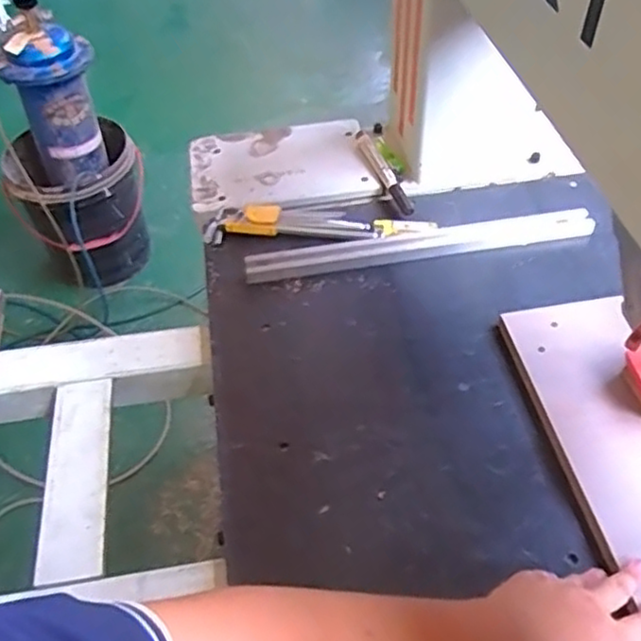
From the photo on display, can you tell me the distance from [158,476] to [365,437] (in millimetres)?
1011

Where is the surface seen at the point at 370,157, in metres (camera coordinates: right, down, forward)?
(0.068, -0.221, 0.900)

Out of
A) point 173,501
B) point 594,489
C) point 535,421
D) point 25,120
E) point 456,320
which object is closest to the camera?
point 594,489

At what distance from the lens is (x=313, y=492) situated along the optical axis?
0.610 meters

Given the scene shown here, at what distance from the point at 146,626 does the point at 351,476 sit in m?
0.341

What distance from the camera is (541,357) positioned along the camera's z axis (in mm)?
682

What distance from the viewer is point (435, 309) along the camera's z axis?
74.6 cm

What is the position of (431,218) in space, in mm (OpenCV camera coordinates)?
(139, -127, 831)

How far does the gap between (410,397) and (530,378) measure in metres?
0.122

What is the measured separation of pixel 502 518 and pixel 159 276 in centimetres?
163.6

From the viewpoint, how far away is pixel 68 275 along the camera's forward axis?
6.135 feet

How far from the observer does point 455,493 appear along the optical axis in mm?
606

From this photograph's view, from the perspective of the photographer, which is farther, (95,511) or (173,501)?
(173,501)

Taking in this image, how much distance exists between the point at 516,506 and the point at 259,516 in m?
0.228

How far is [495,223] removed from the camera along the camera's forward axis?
2.681ft

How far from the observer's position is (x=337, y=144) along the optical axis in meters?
0.937

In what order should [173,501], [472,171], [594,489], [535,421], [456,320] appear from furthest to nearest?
1. [173,501]
2. [472,171]
3. [456,320]
4. [535,421]
5. [594,489]

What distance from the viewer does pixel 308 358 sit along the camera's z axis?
0.713 m

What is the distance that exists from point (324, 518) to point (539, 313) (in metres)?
0.317

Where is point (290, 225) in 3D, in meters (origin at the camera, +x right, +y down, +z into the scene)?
(-0.037, -0.120, 0.839)

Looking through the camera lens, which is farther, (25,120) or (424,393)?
(25,120)

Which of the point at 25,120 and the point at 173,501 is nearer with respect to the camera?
the point at 173,501

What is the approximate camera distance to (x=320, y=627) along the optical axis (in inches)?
13.39
